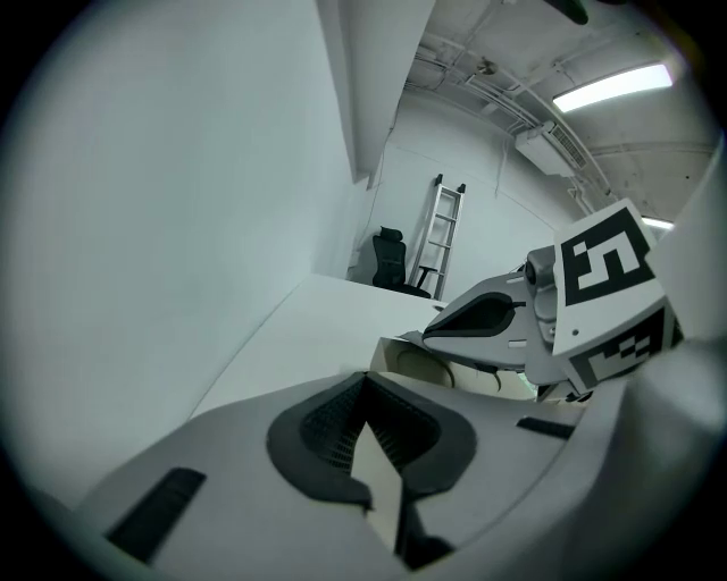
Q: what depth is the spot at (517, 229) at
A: 2164 millimeters.
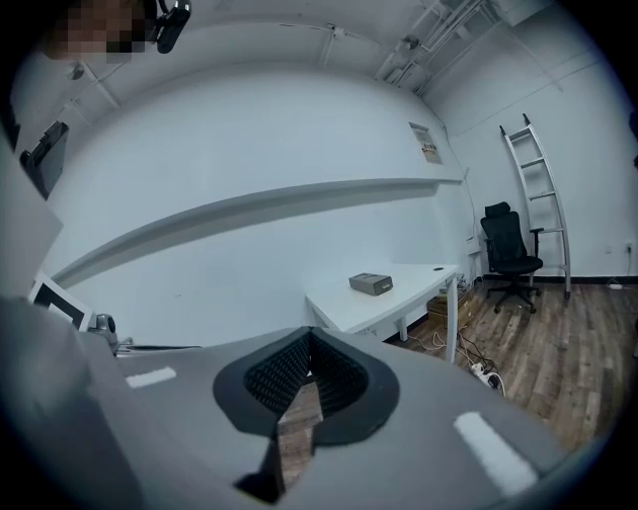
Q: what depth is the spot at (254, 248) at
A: 1022 millimeters.
